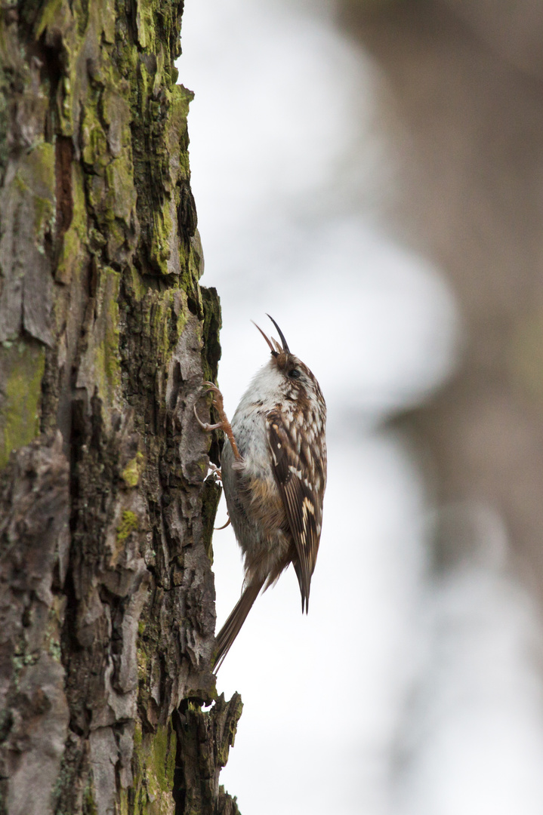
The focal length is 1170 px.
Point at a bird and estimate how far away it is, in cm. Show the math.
Position in the image: (273, 476)
Endpoints: (216, 671), (275, 322)
Span in pixels = sqrt((275 - 216)^2 + (671 - 322)^2) = 354 px
Real span ≈ 11.8 cm
Depth = focal length * real span / span in pixels = 1170 * 11.8 / 354 = 39.0 cm
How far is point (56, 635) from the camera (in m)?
0.239
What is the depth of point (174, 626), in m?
0.273
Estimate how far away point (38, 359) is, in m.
0.240
